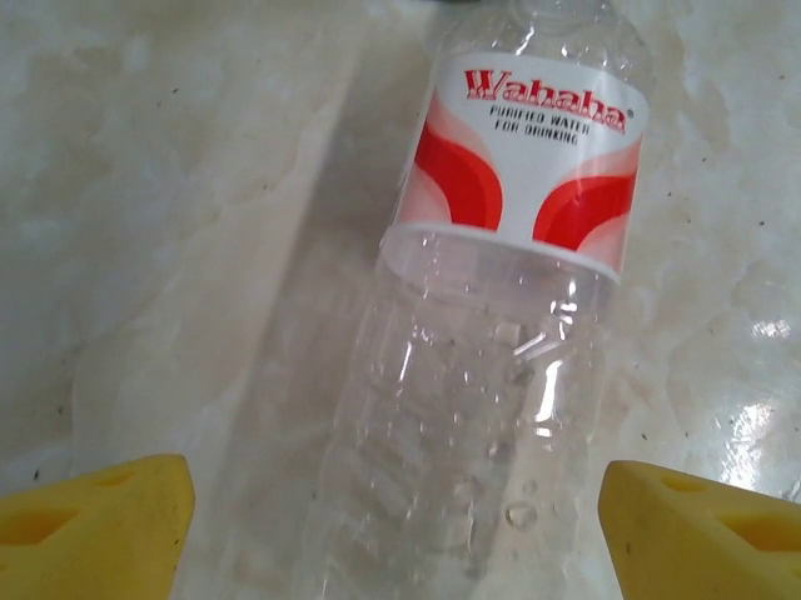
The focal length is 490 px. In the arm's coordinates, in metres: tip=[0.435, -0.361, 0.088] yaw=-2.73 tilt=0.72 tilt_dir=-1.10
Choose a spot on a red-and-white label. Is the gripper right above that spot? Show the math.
Red-and-white label: pixel (533, 163)
Going straight down, the gripper lands at: (406, 464)
Offset right in the image ~ 0.031 m
Offset up in the image ~ 0.068 m
Image right, in the arm's axes = (cos(yaw), sin(yaw)) = (cos(-2.73), sin(-2.73)) = (-0.916, -0.400)
Image up, in the arm's axes = (-sin(yaw), cos(yaw)) = (0.400, -0.916)
Move = offset right * image right + offset up * image up = 0.031 * (-0.916, -0.400) + 0.068 * (0.400, -0.916) = (-0.001, -0.075) m
New position = tip + move = (0.435, -0.361) + (-0.001, -0.075) = (0.434, -0.436) m
Distance to move = sqrt((-0.001)**2 + (-0.075)**2) = 0.075 m
Lined up (within 0.02 m)? 0.075 >= 0.02, so no
